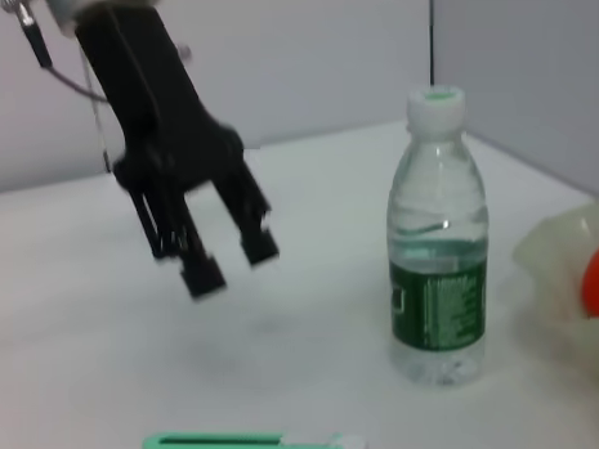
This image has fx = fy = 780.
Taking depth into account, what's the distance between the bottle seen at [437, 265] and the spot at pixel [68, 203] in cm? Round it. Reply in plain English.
The distance of the bottle seen at [437, 265] from the spot at pixel [68, 203] is about 49 centimetres.
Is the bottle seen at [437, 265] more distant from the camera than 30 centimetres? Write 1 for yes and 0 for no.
1
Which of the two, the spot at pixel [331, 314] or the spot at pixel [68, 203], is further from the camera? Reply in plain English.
Between the spot at pixel [331, 314] and the spot at pixel [68, 203], the one lying at greater depth is the spot at pixel [68, 203].
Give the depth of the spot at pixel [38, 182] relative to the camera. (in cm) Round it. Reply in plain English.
From where the picture was taken, the spot at pixel [38, 182] is about 88 centimetres away.
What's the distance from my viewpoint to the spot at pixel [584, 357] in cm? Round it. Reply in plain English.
The spot at pixel [584, 357] sits 48 centimetres from the camera.
